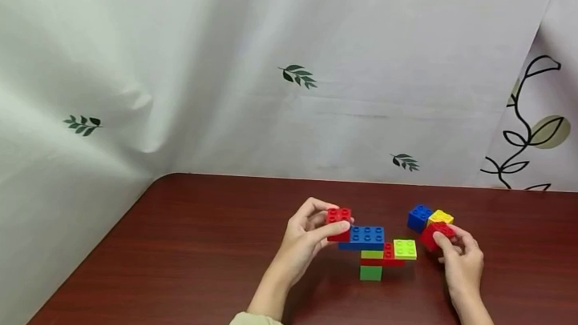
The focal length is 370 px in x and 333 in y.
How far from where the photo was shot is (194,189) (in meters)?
0.811

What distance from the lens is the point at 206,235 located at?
681 mm

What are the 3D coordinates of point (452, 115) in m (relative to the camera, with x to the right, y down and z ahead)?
(0.284, -0.091, 0.604)

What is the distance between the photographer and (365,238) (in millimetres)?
512

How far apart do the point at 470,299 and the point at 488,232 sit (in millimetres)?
195

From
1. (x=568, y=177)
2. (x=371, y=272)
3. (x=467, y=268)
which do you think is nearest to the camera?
(x=467, y=268)

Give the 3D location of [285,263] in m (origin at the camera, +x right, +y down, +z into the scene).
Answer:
(-0.003, 0.136, 0.469)

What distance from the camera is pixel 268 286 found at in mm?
461

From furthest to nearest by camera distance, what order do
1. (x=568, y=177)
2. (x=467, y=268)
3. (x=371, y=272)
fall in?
(x=568, y=177) → (x=371, y=272) → (x=467, y=268)

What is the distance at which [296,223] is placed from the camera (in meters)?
0.505

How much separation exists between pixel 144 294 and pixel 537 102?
70.2 centimetres

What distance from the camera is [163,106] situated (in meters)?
0.694

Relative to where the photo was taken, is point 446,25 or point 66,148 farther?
point 66,148

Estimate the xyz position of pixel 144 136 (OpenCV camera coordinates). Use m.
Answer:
(-0.254, -0.054, 0.722)

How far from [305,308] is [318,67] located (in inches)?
15.90

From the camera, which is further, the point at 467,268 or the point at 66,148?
the point at 66,148

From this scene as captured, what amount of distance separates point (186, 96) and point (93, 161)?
7.04 inches

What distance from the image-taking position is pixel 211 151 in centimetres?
77.0

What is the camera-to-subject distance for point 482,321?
0.430 m

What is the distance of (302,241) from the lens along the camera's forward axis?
0.472 m

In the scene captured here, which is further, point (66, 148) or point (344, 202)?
point (344, 202)

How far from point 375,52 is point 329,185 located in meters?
0.292

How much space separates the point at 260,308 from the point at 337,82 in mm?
385
